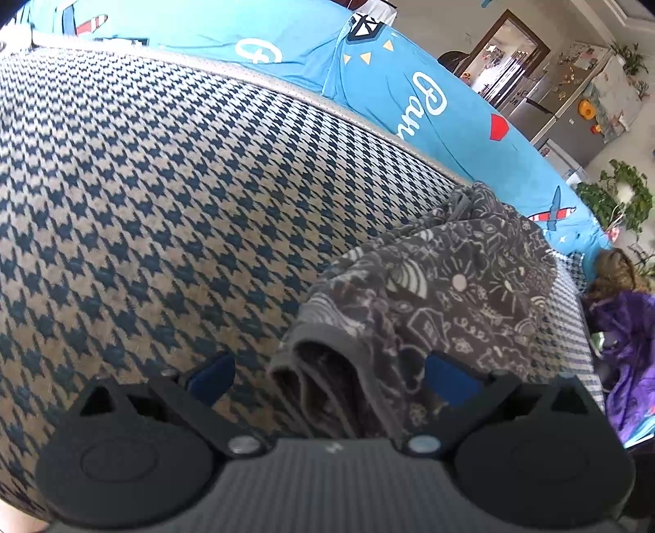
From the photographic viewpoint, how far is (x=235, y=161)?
0.870 feet

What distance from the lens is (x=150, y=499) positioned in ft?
0.123

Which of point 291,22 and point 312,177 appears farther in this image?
point 291,22

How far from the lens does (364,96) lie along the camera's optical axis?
43.8 centimetres

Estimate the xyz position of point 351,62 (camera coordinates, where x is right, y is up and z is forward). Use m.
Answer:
(0.028, 0.355, 0.398)

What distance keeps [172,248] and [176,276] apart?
0.87 inches

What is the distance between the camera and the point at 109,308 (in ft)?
0.465

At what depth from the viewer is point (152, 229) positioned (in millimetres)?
184

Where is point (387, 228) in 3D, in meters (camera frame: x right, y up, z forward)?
(0.058, 0.058, 0.321)

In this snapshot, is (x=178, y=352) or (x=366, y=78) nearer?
(x=178, y=352)

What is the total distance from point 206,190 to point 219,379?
172 millimetres

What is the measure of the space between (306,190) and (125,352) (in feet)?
0.719

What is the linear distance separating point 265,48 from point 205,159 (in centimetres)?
27.9

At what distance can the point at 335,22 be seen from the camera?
0.354 metres

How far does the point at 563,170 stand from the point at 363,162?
2.015m

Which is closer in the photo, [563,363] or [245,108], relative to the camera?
[245,108]

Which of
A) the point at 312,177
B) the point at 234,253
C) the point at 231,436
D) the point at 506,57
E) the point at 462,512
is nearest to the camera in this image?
the point at 462,512

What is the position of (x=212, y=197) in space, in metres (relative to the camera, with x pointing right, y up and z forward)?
(-0.099, 0.070, 0.229)

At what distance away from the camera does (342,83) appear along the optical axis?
1.374 ft

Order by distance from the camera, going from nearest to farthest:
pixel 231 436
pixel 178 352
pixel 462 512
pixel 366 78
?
pixel 462 512, pixel 231 436, pixel 178 352, pixel 366 78

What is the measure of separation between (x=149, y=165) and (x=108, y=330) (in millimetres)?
150

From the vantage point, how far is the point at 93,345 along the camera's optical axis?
0.126 meters

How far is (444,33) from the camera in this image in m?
2.760
